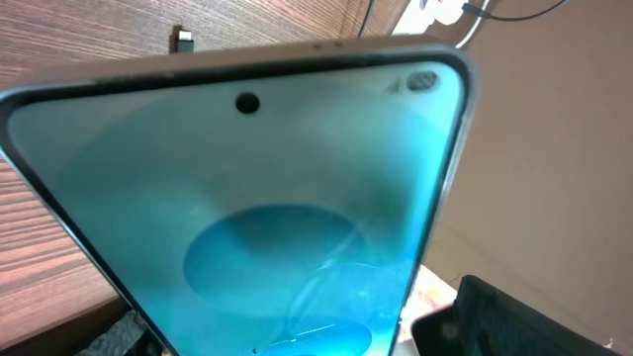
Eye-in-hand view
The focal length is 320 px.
Checking: how far is point (x=459, y=244) from my camera right now in inches? Roughly is fine.
33
Does point (x=497, y=269) lie beyond 50 in of the camera?
No.
Please identify which of point (x=37, y=303) and point (x=358, y=219) is nearest the camera.
point (x=358, y=219)
Given point (x=599, y=207) and point (x=237, y=203), return the one closer to the camera.
point (x=237, y=203)
Say whether point (x=361, y=132) is located less than 1.3 in from the camera that shot this.
No.
Determine the distance from point (x=237, y=203) to point (x=358, y=219). Report lengths in inches. Roughly is fine.
1
